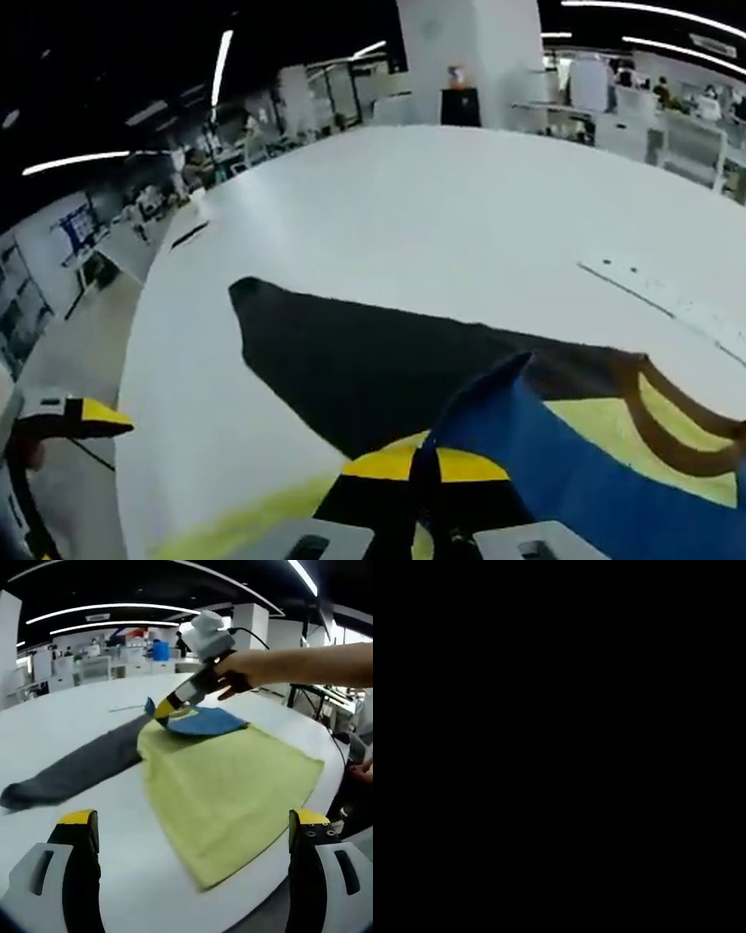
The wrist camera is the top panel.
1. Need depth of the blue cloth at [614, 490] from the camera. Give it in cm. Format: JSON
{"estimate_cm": 9.5}
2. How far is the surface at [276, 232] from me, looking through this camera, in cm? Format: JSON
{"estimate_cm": 53.4}
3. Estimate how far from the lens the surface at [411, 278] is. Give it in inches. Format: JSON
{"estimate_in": 12.6}
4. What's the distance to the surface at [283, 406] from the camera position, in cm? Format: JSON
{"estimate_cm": 22.3}
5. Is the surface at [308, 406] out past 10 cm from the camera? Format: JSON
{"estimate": true}
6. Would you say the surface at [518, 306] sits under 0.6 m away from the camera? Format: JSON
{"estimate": true}
